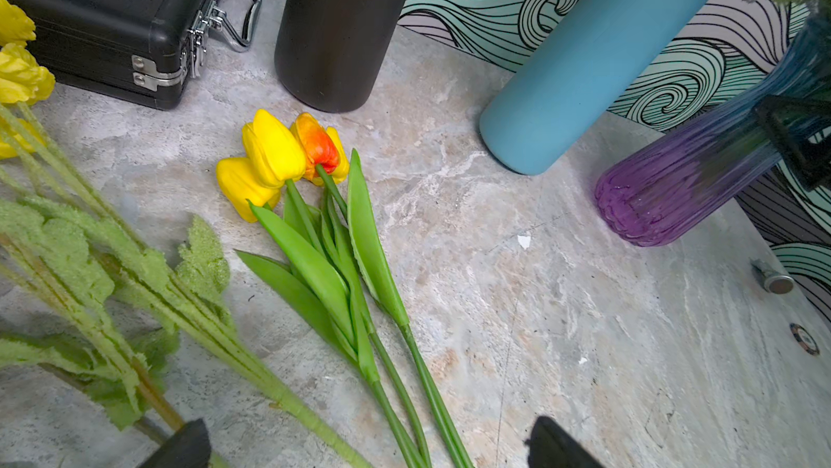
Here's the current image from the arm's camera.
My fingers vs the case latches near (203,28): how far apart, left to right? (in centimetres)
Left 13.4 cm
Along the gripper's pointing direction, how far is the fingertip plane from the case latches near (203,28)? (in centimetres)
26.3 cm
